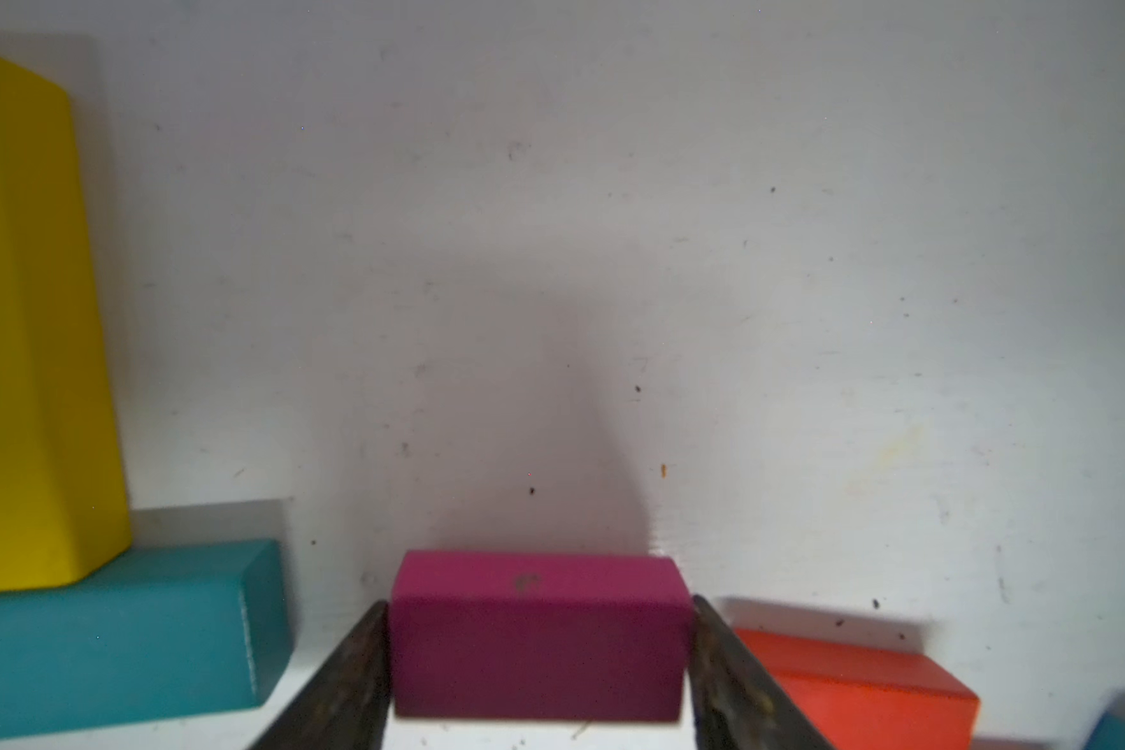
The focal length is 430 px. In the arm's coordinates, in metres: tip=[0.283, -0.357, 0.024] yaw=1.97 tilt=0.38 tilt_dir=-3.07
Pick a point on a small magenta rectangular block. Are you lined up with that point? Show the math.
Small magenta rectangular block: pixel (537, 663)
Going straight down, the gripper lands at: (534, 617)
Offset right in the picture ~ -0.001 m
Offset up in the picture ~ -0.001 m
Picture right, in the arm's axes = (cos(yaw), sin(yaw)) = (cos(1.97), sin(1.97)) = (-0.389, 0.921)
Picture up, in the arm's axes = (-sin(yaw), cos(yaw)) = (-0.921, -0.389)
Move = offset right * picture right + offset up * picture up = -0.001 * (-0.389, 0.921) + (-0.001) * (-0.921, -0.389) = (0.001, -0.001) m
Target = tip + move = (0.283, -0.357) + (0.001, -0.001) = (0.284, -0.358) m
Distance to move = sqrt(0.001**2 + (-0.001)**2) = 0.001 m
Lined up (within 0.02 m)? 0.001 < 0.02, so yes
